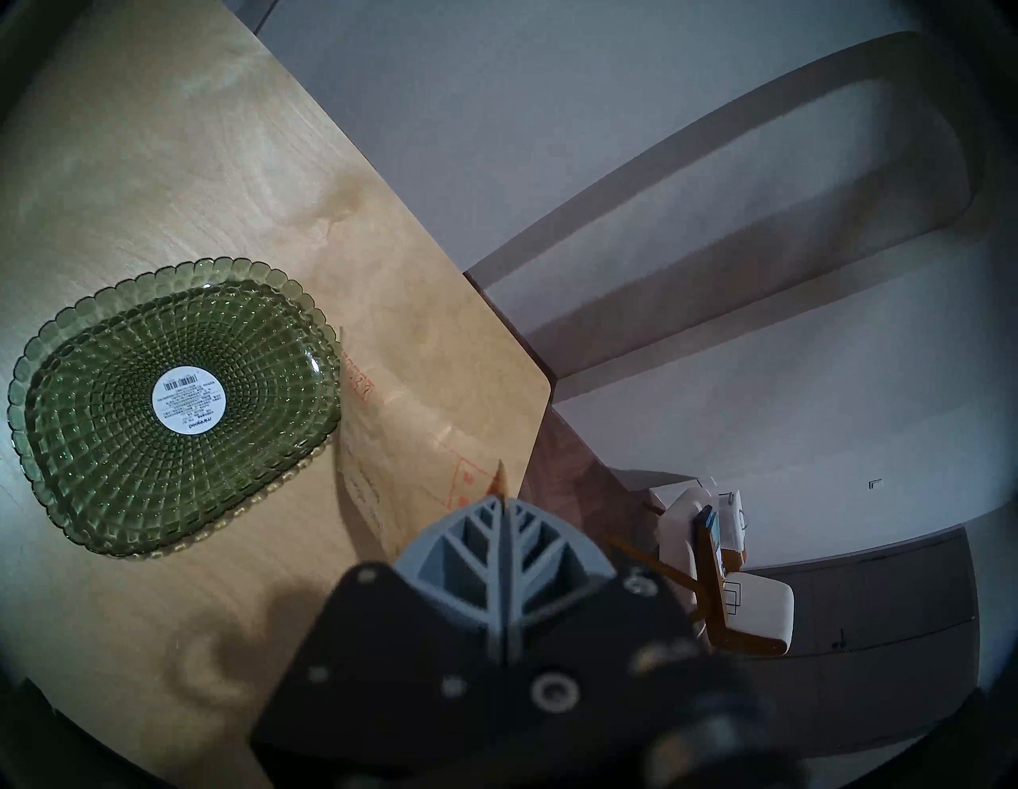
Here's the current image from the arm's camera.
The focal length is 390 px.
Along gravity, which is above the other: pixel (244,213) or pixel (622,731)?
pixel (622,731)

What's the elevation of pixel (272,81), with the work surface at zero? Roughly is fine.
0.00 meters

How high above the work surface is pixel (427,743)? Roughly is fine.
0.24 meters

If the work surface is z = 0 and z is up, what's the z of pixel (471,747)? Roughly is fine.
0.24 meters

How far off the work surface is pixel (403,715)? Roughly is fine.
0.24 meters

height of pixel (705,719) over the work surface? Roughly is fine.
0.27 meters

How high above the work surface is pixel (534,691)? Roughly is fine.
0.25 meters

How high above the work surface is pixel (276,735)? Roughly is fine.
0.22 meters

